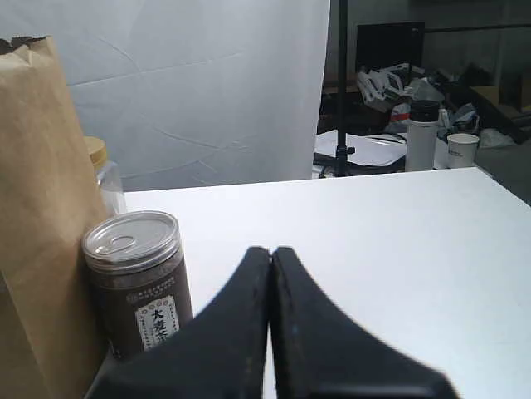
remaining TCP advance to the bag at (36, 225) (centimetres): 14
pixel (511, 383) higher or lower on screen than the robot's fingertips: lower
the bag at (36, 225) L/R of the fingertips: left
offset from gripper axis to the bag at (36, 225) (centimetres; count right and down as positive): [-15, 4]
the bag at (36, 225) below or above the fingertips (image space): above
